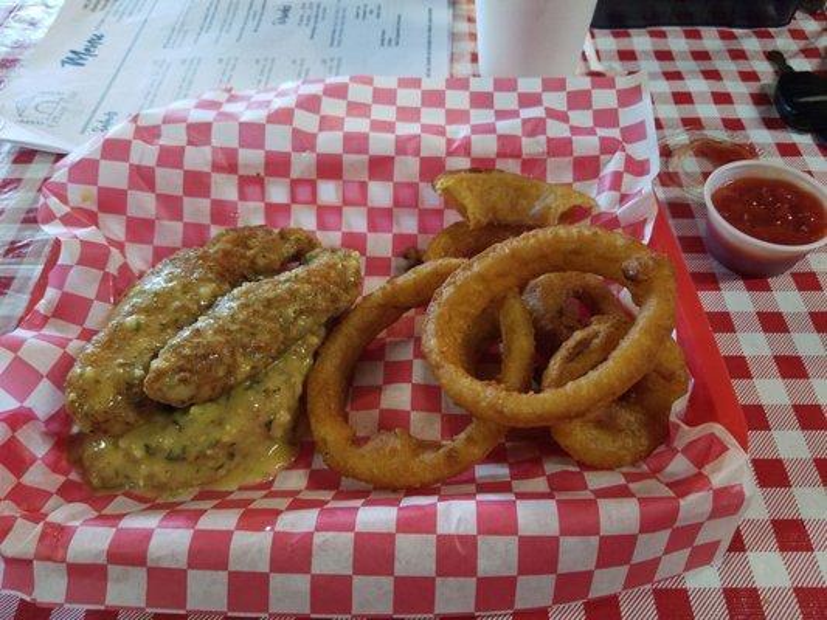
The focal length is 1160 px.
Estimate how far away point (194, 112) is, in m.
0.510
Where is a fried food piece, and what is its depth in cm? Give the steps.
Pixel: (165, 316)
Edges: (69, 409), (301, 230)
Apparent size = √((301 - 69)² + (409 - 230)²) = 293 px
True size ≈ 10.8 cm
Distance from the camera = focal length × true size / apparent size = 1160 × 10.8 / 293 = 42.8 cm
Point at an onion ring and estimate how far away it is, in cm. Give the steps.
Pixel: (525, 270)
Edges: (429, 360), (674, 279)
Apparent size = √((674 - 429)² + (360 - 279)²) = 258 px
True size ≈ 9.0 cm
Distance from the camera = focal length × true size / apparent size = 1160 × 9.0 / 258 = 40.5 cm
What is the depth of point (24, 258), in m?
0.501
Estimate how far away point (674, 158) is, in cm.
56.3
